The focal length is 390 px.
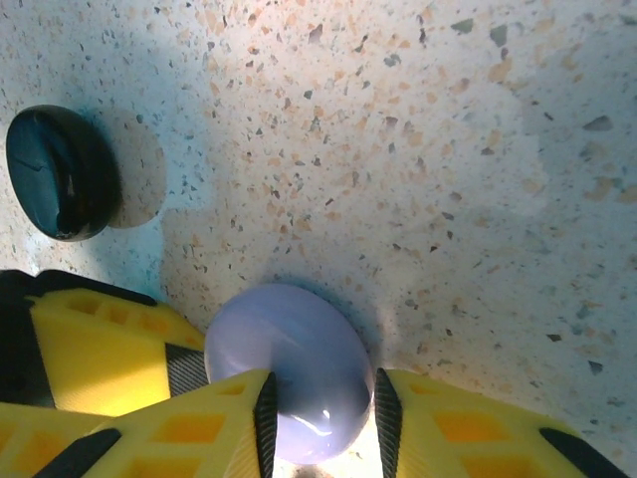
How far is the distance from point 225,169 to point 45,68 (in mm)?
100

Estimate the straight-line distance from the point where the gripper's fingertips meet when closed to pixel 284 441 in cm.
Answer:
2.0

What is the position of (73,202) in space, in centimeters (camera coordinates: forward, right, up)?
(13.2, -8.4, 1.4)

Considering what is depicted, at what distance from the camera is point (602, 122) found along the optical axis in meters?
0.064

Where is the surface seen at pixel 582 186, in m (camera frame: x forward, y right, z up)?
(0.068, 0.046, 0.010)

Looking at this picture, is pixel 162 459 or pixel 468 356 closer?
pixel 162 459

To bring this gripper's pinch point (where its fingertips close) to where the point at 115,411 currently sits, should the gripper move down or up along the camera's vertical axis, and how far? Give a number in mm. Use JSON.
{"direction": "down", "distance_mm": 22}

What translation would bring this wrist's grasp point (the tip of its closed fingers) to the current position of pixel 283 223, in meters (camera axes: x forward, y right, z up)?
(0.013, -0.011, 0.040)

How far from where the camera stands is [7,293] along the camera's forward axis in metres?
0.116

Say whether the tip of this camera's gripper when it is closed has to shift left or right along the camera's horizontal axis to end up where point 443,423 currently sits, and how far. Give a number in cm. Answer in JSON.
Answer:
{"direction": "right", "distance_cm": 2.0}

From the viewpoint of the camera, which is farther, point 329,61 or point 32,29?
point 32,29

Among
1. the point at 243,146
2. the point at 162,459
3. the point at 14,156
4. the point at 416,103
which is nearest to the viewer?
the point at 162,459

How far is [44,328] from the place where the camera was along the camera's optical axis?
11.7 centimetres

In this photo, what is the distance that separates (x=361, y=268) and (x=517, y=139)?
44 millimetres

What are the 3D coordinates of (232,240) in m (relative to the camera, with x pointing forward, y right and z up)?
(0.119, -0.027, 0.001)

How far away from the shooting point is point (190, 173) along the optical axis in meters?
0.121

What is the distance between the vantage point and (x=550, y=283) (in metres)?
0.074

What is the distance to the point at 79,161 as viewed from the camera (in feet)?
0.424

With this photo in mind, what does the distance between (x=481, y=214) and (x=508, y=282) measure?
0.015m

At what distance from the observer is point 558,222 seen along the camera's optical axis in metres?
0.071

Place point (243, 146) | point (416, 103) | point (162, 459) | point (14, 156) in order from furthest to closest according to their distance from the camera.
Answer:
point (14, 156) → point (243, 146) → point (416, 103) → point (162, 459)

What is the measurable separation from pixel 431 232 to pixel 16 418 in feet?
0.326

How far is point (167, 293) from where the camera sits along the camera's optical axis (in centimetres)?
14.5

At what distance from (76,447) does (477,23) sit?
0.096 meters

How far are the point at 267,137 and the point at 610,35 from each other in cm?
7.2

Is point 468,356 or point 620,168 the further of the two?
point 468,356

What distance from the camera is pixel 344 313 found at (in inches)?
4.06
